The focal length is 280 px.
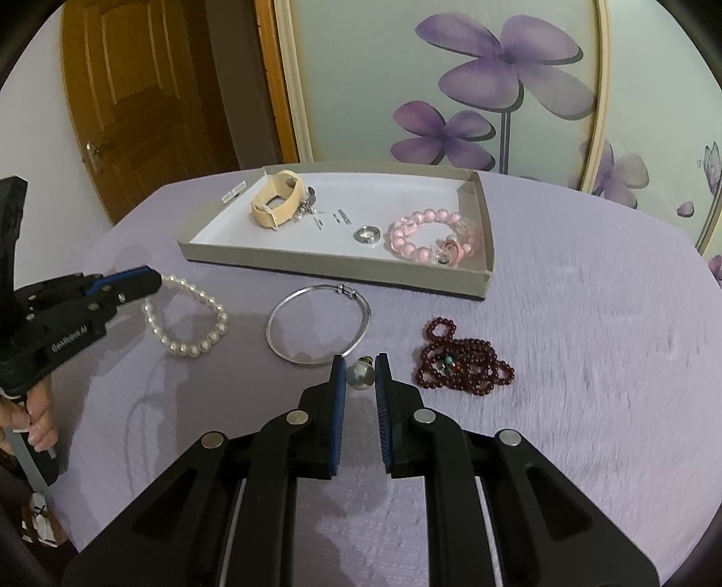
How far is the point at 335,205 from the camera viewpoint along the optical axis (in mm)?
302

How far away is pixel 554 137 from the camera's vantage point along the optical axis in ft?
1.66

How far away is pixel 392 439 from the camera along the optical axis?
0.07 metres

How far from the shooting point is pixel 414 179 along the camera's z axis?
319 mm

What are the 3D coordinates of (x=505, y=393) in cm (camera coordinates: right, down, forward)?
(8.5, 5.9, 13.9)

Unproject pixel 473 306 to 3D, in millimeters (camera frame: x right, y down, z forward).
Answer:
(81, 10, 187)

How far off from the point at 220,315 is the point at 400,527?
0.619ft

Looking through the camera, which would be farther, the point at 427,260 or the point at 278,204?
the point at 278,204

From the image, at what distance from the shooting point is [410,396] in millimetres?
91

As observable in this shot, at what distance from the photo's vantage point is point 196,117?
1.20m

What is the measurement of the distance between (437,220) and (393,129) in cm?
51.5

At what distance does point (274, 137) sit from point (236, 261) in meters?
2.60

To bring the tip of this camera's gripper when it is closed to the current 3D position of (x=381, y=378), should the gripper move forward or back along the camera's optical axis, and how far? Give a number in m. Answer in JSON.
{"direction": "back", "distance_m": 0.027}

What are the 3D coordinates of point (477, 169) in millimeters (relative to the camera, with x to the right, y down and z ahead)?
(317, -334, 650)

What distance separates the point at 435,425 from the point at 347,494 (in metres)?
0.08

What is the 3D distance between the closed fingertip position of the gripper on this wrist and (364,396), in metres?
0.03

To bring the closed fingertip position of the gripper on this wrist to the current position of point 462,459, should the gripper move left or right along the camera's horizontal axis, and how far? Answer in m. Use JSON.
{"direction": "right", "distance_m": 0.025}

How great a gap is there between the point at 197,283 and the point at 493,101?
71.7cm

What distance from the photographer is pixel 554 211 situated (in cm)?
27.4

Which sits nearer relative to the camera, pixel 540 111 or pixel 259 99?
pixel 540 111

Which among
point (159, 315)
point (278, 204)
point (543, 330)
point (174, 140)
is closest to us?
point (543, 330)

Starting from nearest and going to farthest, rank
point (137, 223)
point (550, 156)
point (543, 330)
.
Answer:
point (543, 330), point (137, 223), point (550, 156)

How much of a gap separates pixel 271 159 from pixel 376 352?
2.64 m

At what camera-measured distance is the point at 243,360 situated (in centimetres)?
17.2

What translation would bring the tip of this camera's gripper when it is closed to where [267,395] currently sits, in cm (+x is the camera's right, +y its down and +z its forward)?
(-5.7, 2.5, 2.5)

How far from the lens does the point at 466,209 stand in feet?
0.89

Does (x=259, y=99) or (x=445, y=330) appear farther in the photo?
(x=259, y=99)
